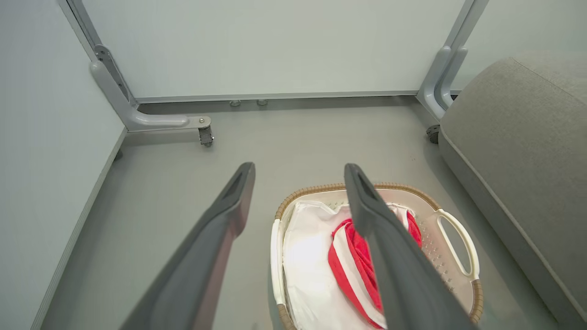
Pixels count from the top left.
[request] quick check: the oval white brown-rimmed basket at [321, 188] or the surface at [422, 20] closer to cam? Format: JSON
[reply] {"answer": "oval white brown-rimmed basket at [321, 188]"}
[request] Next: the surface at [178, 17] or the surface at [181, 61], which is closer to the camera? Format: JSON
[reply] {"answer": "surface at [178, 17]"}
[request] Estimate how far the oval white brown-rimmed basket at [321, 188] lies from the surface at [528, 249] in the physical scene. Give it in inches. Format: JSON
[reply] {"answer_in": 16.2}
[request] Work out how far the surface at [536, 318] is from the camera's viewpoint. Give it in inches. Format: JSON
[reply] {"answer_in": 16.0}
